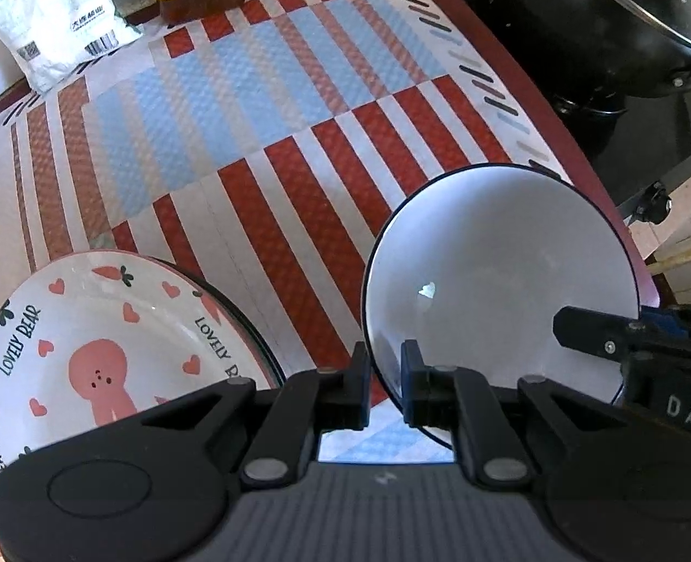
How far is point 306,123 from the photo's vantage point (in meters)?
0.254

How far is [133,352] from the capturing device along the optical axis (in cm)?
19.8

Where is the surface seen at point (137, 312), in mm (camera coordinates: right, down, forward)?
(-111, 18, 198)

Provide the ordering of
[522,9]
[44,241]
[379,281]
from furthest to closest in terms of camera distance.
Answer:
[522,9] > [44,241] > [379,281]

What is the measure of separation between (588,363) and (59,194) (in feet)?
1.100

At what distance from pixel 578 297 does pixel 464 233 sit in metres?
0.062

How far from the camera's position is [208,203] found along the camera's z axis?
9.42 inches

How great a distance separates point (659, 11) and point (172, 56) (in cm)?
36.6

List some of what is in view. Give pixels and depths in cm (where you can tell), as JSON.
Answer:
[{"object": "lidded black wok", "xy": [613, 0], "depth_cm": 18.2}, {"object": "white bowl", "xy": [498, 280], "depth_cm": 17.9}, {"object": "white bag", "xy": [45, 0]}]

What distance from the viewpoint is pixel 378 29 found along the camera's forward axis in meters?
0.273

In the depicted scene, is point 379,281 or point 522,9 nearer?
point 379,281

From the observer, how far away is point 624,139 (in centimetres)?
32.7

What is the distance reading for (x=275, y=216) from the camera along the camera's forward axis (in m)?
0.241

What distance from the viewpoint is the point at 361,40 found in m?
0.270

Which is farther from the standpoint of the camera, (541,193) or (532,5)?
(532,5)

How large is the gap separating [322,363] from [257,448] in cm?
16.0

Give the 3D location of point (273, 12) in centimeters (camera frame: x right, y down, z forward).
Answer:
(-6.3, -21.2, 27.0)

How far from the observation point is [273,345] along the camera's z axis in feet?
0.747
